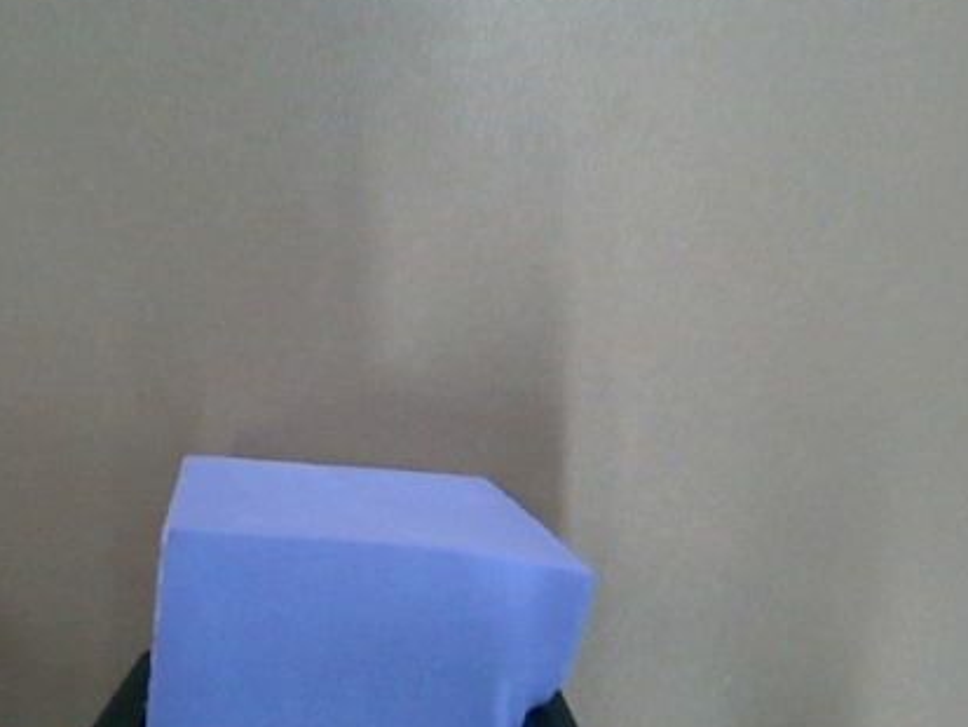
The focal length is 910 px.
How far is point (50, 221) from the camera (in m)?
0.176
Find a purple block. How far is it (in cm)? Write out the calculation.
Position in the image: (364, 624)
Endpoints: (151, 696), (521, 724)
Apparent span = sqrt((521 - 151)**2 + (724 - 696)**2) = 371 px
Physical span ~ 5.0 cm
Distance = focal length * physical span / apparent span = 910 * 5.0 / 371 = 12.3 cm
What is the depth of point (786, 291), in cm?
18.7
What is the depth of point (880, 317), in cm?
18.9
